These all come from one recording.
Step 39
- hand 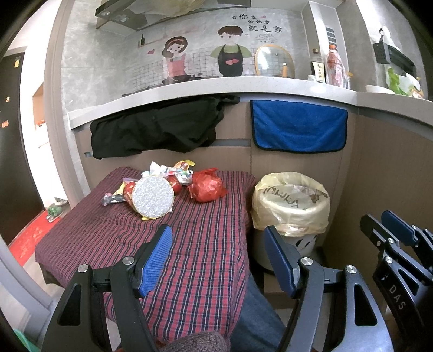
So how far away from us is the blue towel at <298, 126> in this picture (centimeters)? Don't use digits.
Forty-six centimetres

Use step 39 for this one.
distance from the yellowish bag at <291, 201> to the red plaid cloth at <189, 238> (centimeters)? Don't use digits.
Twenty-six centimetres

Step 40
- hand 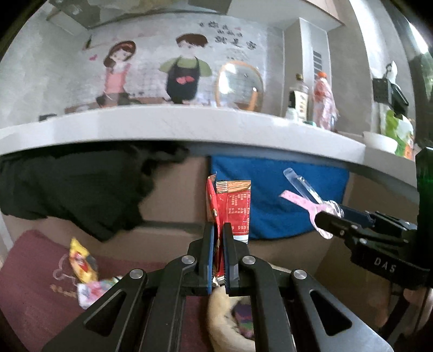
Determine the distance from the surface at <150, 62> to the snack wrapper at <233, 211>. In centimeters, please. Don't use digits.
Eighty-six centimetres

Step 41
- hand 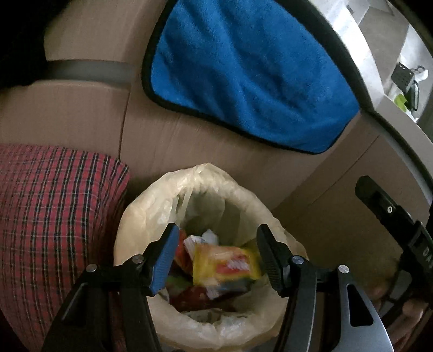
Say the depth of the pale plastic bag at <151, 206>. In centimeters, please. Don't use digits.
Sixteen centimetres

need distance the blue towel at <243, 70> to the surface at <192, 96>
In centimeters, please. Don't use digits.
Six centimetres

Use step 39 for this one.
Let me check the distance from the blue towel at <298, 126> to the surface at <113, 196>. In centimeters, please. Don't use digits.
Sixty-two centimetres

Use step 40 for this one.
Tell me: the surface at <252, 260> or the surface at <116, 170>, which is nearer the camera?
The surface at <252, 260>

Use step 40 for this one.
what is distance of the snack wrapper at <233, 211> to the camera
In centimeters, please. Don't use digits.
Twelve centimetres

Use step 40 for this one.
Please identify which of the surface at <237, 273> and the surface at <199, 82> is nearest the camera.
The surface at <237, 273>

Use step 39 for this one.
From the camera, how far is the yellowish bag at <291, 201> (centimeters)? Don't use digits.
Thirty-nine centimetres

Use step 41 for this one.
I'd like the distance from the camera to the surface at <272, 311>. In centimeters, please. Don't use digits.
Fourteen centimetres

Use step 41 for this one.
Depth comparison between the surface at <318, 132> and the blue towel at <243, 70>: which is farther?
The surface at <318, 132>

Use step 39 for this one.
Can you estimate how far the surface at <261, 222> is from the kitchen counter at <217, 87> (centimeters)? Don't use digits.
Forty-one centimetres

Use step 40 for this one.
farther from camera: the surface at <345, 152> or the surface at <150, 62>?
The surface at <150, 62>

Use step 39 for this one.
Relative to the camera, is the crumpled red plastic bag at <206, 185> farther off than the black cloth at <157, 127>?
No

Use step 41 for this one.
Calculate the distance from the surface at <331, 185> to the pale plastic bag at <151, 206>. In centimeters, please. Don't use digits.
Thirty-six centimetres

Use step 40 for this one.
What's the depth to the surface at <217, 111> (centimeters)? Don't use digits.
Twenty-two centimetres

